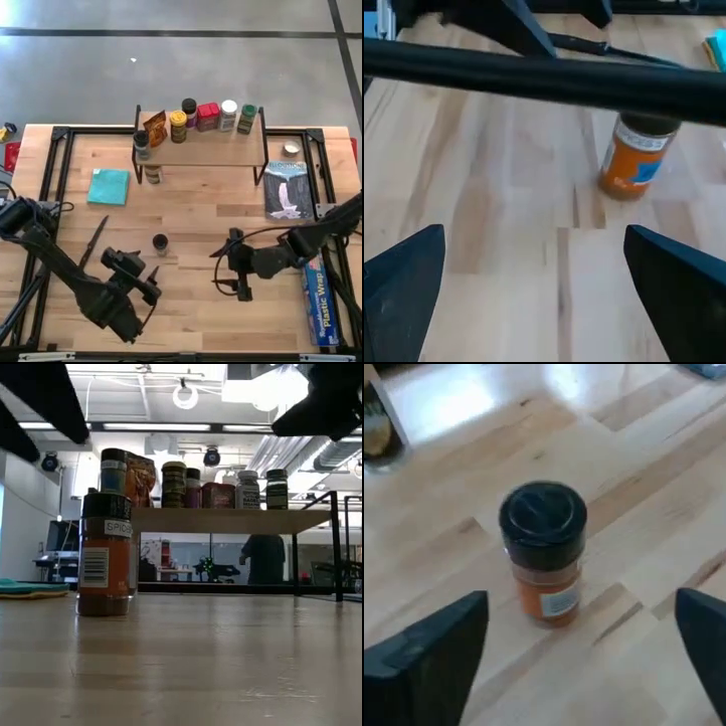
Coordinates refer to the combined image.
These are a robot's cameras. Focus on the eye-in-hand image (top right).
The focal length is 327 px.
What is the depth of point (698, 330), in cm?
7.2
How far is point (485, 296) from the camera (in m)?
0.247
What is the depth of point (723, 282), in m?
0.066
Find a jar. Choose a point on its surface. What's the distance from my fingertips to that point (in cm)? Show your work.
Where the fingertips would meet: pixel (536, 237), depth ≈ 10.9 cm
Jar: pixel (635, 151), depth ≈ 24.7 cm
Ahead = object depth - fingertip depth = 24.7 - 10.9 = 13.8 cm
Right of the fingertips ≈ 8.9 cm
Down from the fingertips ≈ -4.2 cm
Straight-line distance = sqrt(ahead^2 + right^2 + down^2) = sqrt(13.8^2 + 8.9^2 + (-4.2)^2) = 16.9 cm
